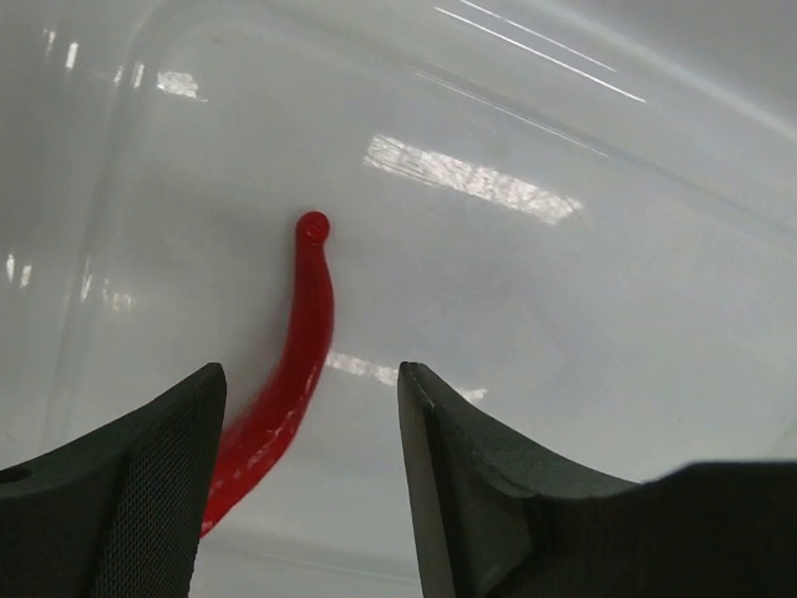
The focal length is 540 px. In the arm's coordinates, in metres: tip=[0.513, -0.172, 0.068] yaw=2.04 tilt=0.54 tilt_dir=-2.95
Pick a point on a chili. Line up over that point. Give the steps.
Chili: at (308, 299)
Going straight down, the gripper lands at: (297, 326)
Gap right in the picture: about 0.003 m
Gap up in the picture: about 0.008 m
Picture right, in the arm's axes = (cos(yaw), sin(yaw)) = (cos(2.04), sin(2.04)) = (-0.452, 0.892)
Picture up, in the arm's axes = (-sin(yaw), cos(yaw)) = (-0.892, -0.452)
Move = gap right * picture right + gap up * picture up = 0.003 * (-0.452, 0.892) + 0.008 * (-0.892, -0.452) = (-0.008, -0.001) m
Goal = tip + move = (0.513, -0.172) + (-0.008, -0.001) = (0.505, -0.173) m
Distance to move = sqrt((-0.008)^2 + (-0.001)^2) = 0.008 m
Already lined up (within 0.02 m)? 0.008 < 0.02, so yes
